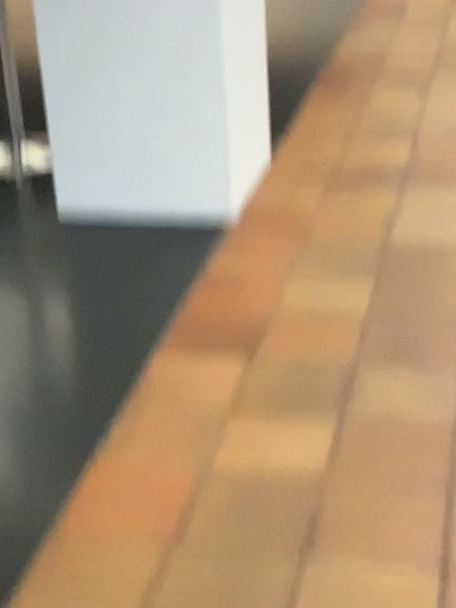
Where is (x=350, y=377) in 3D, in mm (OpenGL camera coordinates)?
(298, -180, -2946)

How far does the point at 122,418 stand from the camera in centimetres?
285

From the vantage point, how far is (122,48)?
3.55 metres

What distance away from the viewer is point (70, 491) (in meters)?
2.56

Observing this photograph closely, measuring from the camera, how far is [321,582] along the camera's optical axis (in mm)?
2212

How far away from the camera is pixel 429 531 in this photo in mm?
2332

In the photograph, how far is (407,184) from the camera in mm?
4214

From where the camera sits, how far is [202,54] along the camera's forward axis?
3.50 m

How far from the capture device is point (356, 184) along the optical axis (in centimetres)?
424

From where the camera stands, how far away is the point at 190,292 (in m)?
3.51

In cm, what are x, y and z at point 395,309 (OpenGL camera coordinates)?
(46, -1, -329)
